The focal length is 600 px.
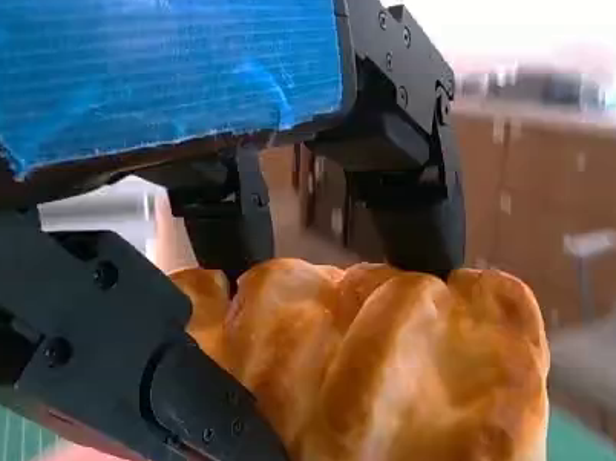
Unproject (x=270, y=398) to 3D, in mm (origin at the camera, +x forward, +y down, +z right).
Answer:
(120, 33, -7)

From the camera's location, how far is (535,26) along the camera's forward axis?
210.0cm

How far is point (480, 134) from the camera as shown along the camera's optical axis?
6.945ft

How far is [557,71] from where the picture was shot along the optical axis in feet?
6.709

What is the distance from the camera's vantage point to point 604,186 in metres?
1.698

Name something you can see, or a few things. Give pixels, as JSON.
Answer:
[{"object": "bread", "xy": [374, 382]}]

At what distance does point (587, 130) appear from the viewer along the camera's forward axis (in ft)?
5.715

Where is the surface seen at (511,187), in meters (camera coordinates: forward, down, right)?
(2.002, -0.146, 0.689)

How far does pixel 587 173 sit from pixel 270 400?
184.0cm

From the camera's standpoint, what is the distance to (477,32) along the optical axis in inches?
90.78

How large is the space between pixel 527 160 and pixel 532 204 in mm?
147

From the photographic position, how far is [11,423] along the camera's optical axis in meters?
0.402

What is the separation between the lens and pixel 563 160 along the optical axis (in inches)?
71.59
